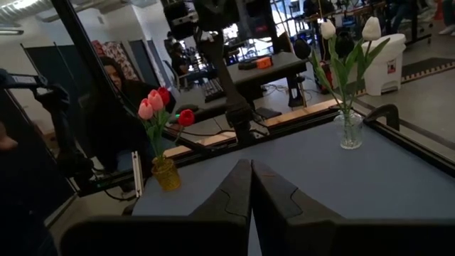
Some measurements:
the yellow vase grasp width ... 6 centimetres
estimated depth of the yellow vase ... 67 centimetres
